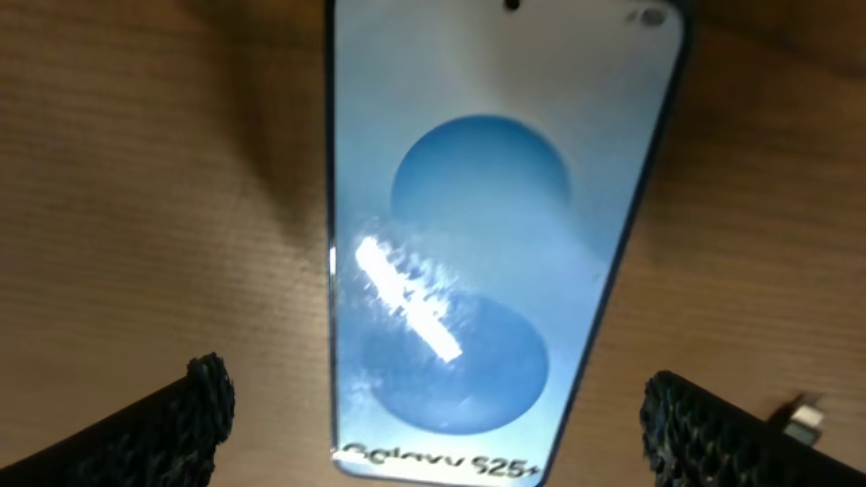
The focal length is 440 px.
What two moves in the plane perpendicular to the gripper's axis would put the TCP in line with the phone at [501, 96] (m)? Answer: right by 0.015 m; up by 0.059 m
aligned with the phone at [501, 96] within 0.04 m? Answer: no
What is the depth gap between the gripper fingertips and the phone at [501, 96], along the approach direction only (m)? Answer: 0.029 m
